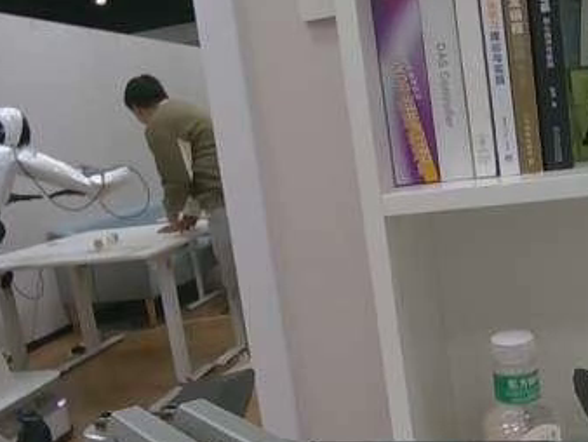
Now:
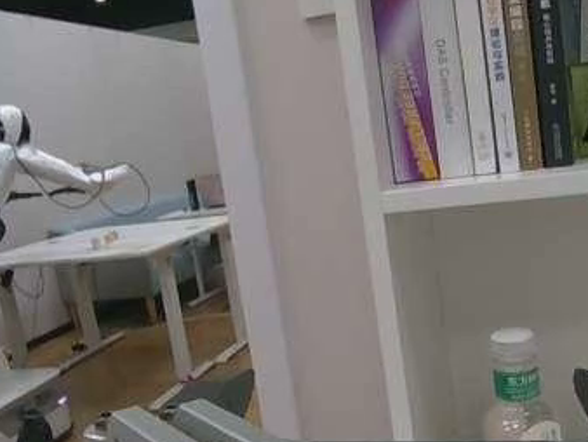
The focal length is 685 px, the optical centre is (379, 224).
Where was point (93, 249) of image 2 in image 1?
[92, 251]
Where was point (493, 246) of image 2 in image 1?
[493, 248]
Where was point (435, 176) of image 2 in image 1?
[436, 179]
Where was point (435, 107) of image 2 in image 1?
[436, 109]
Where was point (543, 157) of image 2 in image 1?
[544, 160]
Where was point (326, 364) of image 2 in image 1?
[326, 366]
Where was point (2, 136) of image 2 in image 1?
[2, 138]
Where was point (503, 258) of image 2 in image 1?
[503, 260]
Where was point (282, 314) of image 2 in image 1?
[283, 316]
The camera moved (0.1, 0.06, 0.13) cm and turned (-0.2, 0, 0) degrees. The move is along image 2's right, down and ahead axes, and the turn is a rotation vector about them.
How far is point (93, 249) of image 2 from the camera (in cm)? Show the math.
In image 1: (92, 251)
Lens distortion: small
Corrected for the turn = (92, 251) rotated by (0.2, 0, 0) degrees = (92, 249)
Shift in x = 92 − 93 = -1 px, too small to triangulate
Estimated depth ≈ 336.5 cm
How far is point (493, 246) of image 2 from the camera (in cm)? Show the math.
In image 1: (493, 248)
Lens distortion: small
Corrected for the turn = (493, 248) rotated by (0.2, 0, 0) degrees = (493, 246)
Shift in x = 493 − 493 = 0 px, too small to triangulate
Estimated depth ≈ 81.4 cm
